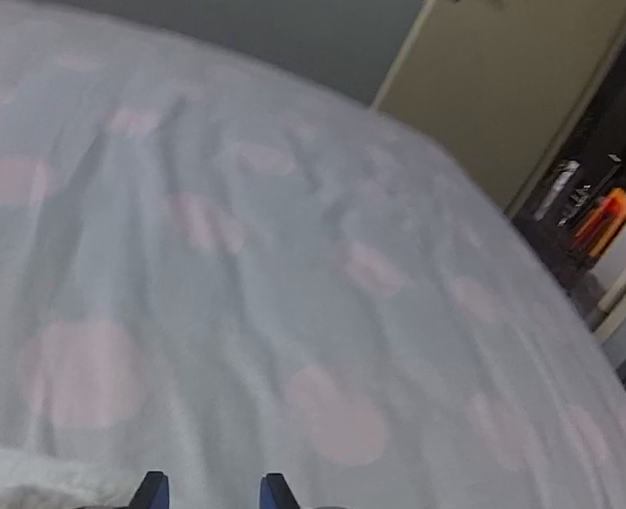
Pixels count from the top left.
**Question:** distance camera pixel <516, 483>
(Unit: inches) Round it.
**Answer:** 13 in

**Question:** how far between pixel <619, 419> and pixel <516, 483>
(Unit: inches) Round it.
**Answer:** 11 in

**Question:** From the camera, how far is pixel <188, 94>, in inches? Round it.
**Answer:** 25 in

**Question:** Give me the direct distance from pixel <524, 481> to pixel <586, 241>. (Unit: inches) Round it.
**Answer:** 124 in

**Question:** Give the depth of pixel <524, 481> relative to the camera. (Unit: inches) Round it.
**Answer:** 14 in

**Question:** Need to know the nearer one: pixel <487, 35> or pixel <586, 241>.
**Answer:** pixel <487, 35>

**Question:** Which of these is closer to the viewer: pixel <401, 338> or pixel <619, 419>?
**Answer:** pixel <401, 338>

